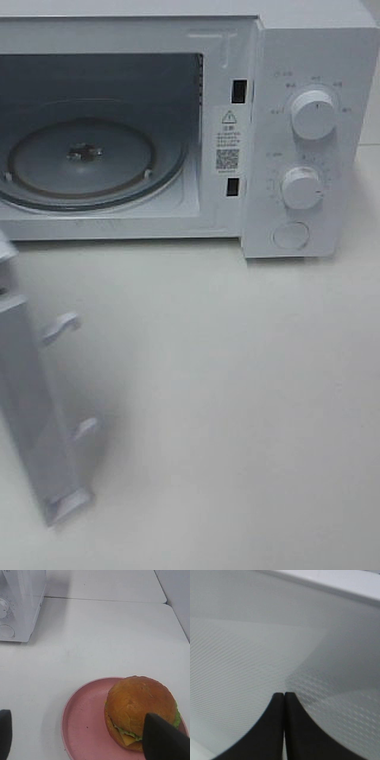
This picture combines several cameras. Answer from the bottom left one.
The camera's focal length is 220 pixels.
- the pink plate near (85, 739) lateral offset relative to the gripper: 12 mm right
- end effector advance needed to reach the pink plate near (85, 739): 199 mm
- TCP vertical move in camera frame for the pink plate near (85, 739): down
